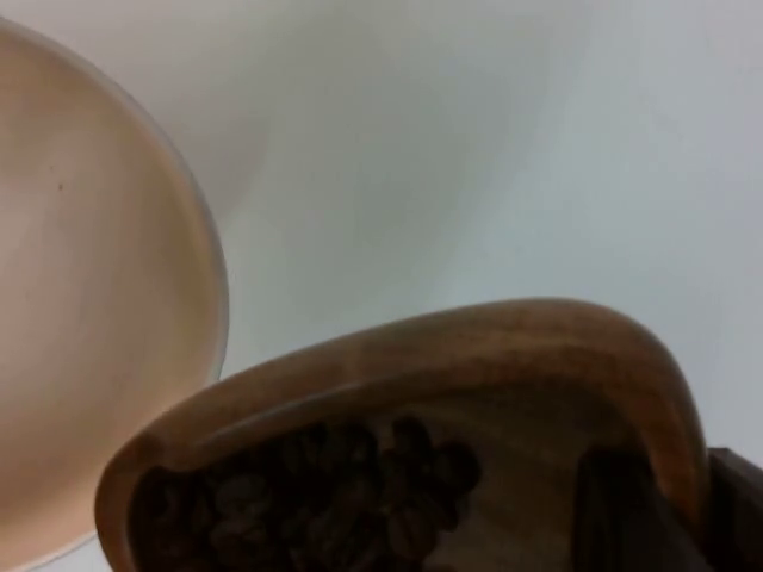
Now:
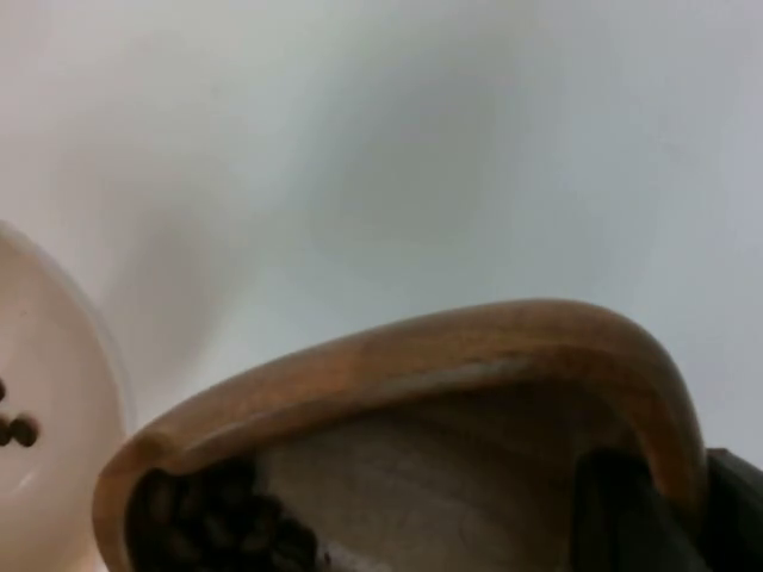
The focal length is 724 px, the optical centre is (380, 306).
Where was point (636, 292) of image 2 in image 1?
[605, 231]
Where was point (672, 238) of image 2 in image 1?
[638, 186]
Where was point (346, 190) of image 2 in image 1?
[353, 107]
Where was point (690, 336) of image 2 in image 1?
[647, 274]
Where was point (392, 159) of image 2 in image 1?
[399, 82]
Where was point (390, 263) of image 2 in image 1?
[392, 185]
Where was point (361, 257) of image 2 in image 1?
[365, 176]
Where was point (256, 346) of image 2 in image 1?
[258, 254]
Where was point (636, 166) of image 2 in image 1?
[612, 116]
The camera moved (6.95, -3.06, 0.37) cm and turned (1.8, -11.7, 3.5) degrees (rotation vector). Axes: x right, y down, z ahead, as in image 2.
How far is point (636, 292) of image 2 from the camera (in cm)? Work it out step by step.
In image 1: (605, 231)
Lens distortion: small
Without the rotation = (605, 231) rotated by (-1.8, 11.7, -3.5) degrees = (775, 229)
Disparity in x = 775 - 636 = 139 px
Pixels from centre = 775 - 380 = 395 px
Depth = (focal length * move right - pixels from centre * move ahead) / disparity = (724 * 6.95 - 395 * 0.37) / 139 = (5031.8 - 146.15) / 139 = 4885.65 / 139 = 35.1 cm
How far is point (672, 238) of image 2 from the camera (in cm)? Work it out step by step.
In image 1: (638, 186)
Lens distortion: small
Without the rotation = (638, 186) rotated by (-1.8, 11.7, -3.5) degrees = (810, 177)
Disparity in x = 810 - 672 = 138 px
Pixels from centre = 810 - 380 = 430 px
Depth = (focal length * move right - pixels from centre * move ahead) / disparity = (724 * 6.95 - 430 * 0.37) / 138 = (5031.8 - 159.1) / 138 = 4872.7 / 138 = 35.3 cm
